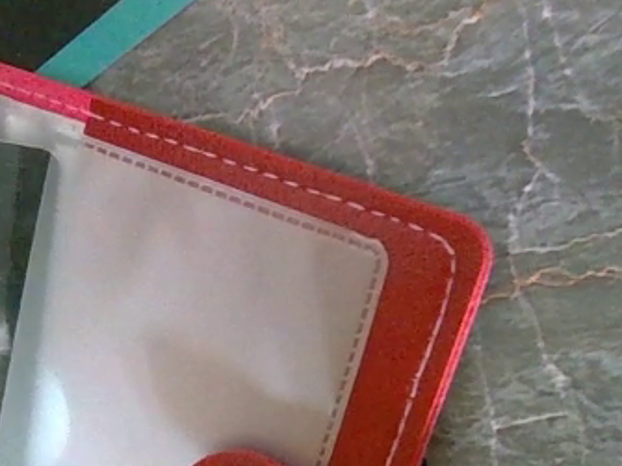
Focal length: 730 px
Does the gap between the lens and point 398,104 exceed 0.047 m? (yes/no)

Yes.

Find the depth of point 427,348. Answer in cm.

Roughly 9.4 cm.

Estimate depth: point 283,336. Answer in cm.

10.0 cm or so.

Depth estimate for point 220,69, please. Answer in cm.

10.1 cm.

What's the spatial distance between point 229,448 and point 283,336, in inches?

Just about 0.8 in.

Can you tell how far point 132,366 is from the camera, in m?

Close to 0.108 m.

